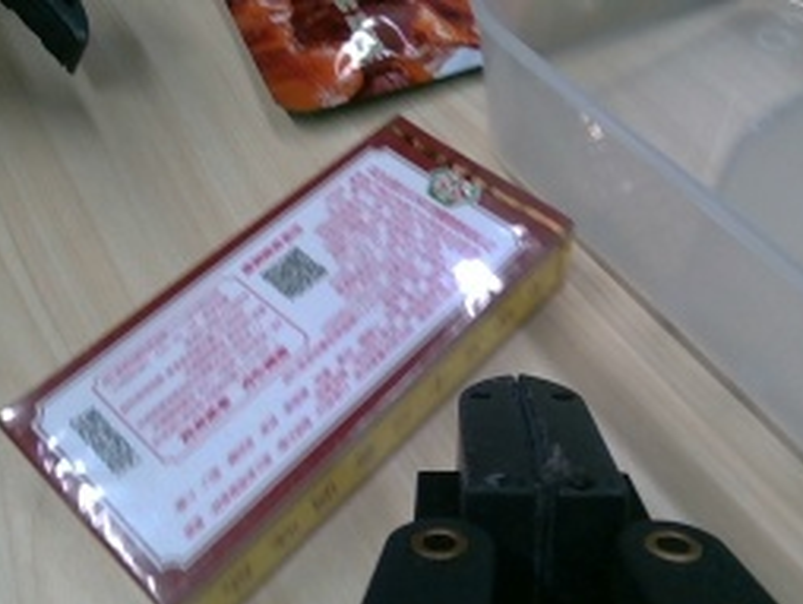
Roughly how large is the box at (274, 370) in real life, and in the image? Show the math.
Real size: about 11.7 cm
Edges: (97, 529), (494, 176)
Apparent size = sqrt((494 - 97)^2 + (529 - 176)^2) = 531 px
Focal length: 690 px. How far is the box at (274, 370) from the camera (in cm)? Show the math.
Depth = focal length * real size / apparent size = 690 * 11.7 / 531 = 15.2 cm
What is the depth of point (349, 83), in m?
0.21
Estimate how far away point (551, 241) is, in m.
0.16
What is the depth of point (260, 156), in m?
0.21
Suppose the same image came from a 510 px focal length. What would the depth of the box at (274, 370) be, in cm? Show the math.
Depth = focal length * real size / apparent size = 510 * 11.7 / 531 = 11.2 cm
